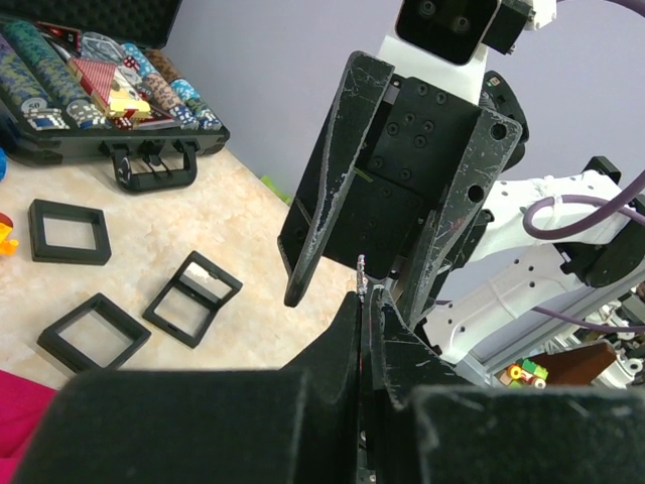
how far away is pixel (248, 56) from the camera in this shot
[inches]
31.9 inches, roughly.
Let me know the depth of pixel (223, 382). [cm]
I'd say 3.5 centimetres.
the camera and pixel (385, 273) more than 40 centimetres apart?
no
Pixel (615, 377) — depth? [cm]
122.2 centimetres from the camera.
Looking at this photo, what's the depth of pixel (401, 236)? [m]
0.220 metres or so.
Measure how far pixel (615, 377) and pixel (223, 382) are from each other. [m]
Looks like 1.538 metres.
